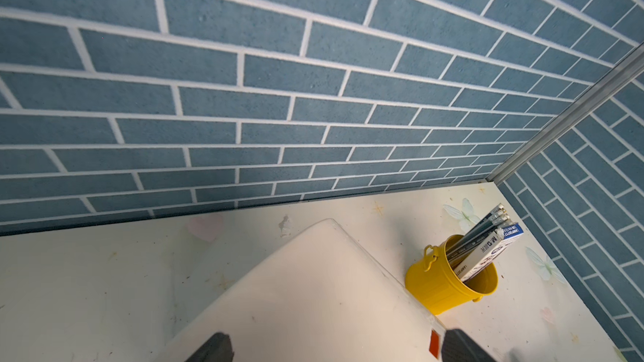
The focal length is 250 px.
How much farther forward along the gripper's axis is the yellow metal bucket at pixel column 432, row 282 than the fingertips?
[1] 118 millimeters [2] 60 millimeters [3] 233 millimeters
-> [3] 233 millimeters
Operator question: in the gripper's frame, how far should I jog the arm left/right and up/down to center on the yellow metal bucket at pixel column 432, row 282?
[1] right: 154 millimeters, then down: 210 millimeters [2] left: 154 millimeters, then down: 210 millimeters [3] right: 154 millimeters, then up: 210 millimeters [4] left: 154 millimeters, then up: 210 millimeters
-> [1] right: 154 millimeters, then down: 210 millimeters
